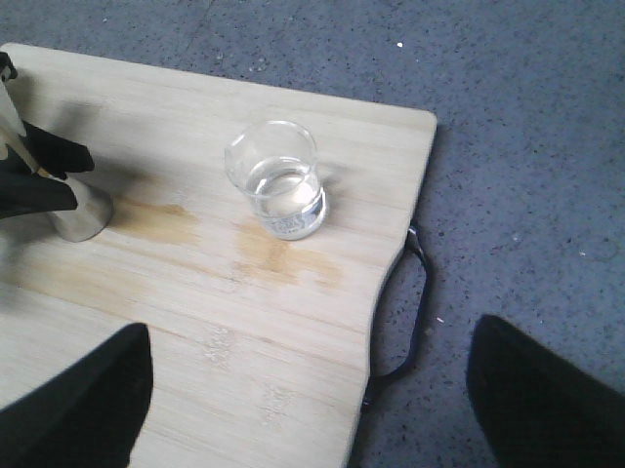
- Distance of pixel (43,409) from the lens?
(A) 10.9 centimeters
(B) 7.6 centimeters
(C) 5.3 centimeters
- B
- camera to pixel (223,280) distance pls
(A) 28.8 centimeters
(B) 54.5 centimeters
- A
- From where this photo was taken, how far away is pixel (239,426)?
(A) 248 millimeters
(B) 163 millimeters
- A
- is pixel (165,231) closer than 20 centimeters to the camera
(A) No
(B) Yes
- A
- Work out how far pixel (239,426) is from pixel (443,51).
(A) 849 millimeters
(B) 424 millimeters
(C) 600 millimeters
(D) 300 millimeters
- D
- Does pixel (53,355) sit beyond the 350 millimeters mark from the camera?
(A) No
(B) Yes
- A
